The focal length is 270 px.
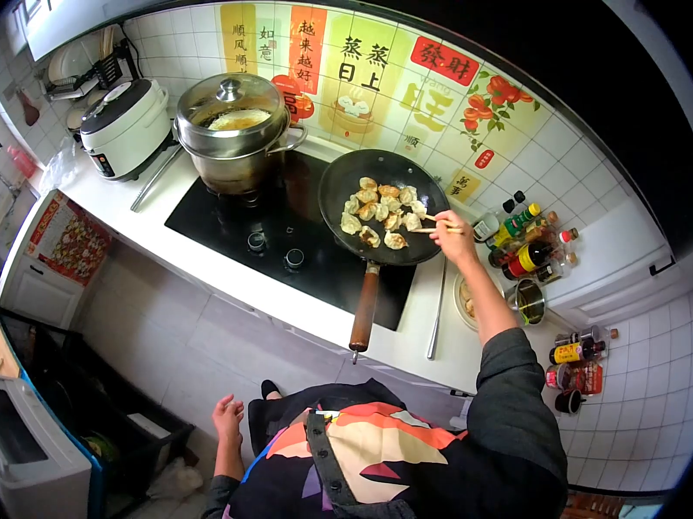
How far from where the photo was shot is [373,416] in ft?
0.990

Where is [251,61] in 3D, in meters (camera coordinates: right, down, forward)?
(-0.257, -0.570, 0.568)

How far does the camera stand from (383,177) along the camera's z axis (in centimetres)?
70.8

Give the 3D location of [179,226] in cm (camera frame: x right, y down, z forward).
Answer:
(-47.9, -10.1, 65.7)

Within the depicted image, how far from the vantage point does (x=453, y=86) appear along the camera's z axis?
0.476m

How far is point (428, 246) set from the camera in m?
0.657

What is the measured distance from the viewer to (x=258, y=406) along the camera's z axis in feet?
2.182

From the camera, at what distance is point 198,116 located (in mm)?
555

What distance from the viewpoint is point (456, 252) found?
44.6 centimetres

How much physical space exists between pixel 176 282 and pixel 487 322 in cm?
136.5

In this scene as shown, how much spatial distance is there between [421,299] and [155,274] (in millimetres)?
1393

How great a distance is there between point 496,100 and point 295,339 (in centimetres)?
116.3

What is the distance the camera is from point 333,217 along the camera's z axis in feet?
2.018

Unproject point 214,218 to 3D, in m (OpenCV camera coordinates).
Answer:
(-0.458, -0.147, 0.843)

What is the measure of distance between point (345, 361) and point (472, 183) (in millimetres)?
954

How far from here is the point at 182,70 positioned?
2.035 ft

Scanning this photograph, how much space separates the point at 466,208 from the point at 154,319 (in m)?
1.528

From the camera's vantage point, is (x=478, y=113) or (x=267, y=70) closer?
(x=478, y=113)

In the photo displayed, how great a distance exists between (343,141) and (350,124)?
0.259 ft
